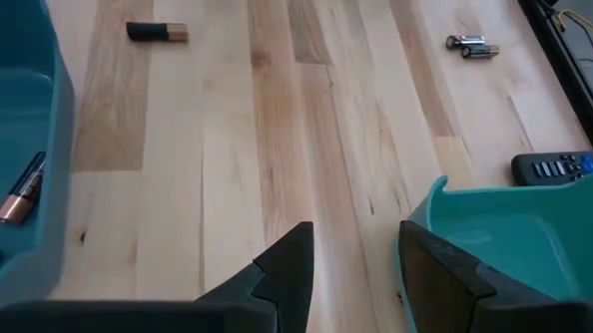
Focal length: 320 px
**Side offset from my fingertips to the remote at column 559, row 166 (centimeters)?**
23.1 centimeters right

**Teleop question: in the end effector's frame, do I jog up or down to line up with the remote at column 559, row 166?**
down

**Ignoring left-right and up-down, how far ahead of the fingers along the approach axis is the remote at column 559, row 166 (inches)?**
8.6 inches

